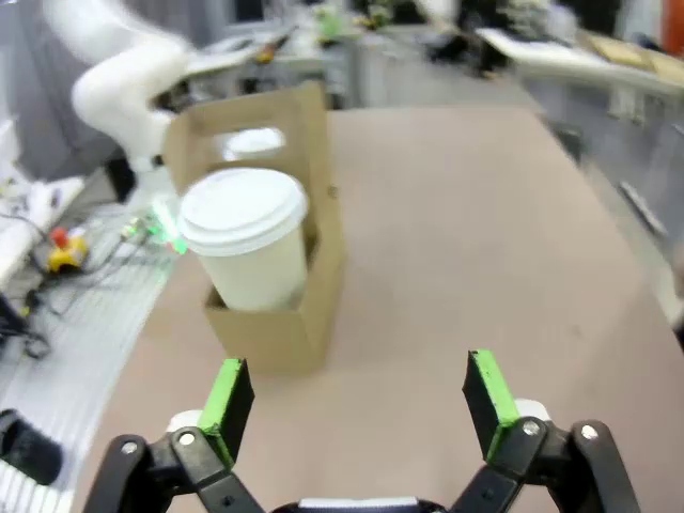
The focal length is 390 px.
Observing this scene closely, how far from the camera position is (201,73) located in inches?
75.15

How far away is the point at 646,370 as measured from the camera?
284mm

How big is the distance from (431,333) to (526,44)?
165.1 centimetres

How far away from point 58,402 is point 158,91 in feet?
1.911

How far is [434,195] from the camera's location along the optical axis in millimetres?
538

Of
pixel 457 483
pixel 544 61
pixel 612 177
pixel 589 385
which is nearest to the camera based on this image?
pixel 457 483

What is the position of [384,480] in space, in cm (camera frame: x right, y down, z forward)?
(3.2, 16.3, 26.4)

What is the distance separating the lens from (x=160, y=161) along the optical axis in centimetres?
67.6

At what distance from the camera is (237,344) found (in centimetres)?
32.3

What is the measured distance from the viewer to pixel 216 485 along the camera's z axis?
76 mm

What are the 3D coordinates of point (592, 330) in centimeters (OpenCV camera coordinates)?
(25.1, 6.6, 33.2)

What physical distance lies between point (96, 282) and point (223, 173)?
0.608m

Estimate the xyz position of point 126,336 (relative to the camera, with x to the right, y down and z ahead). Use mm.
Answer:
(-371, 122, 592)

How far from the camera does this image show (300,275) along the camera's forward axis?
30.1 cm

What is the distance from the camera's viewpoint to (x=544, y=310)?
36.1 cm

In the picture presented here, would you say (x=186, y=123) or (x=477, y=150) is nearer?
(x=186, y=123)

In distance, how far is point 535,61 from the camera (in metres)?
1.198

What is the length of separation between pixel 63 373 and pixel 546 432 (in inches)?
28.37

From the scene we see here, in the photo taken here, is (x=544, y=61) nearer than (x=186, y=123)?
No

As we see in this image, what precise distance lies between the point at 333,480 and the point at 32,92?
3.723m

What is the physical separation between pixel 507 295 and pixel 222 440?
0.352m

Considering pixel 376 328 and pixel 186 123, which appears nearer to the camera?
pixel 186 123

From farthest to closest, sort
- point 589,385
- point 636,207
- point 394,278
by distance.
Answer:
point 636,207
point 394,278
point 589,385
